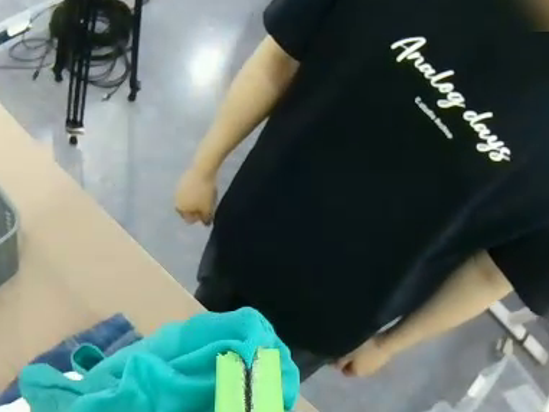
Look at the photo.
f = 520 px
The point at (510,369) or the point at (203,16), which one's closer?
The point at (510,369)

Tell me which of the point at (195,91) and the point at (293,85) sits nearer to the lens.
The point at (293,85)

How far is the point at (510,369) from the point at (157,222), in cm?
Approx. 136 centimeters

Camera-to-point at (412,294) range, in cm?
Approx. 60 centimeters

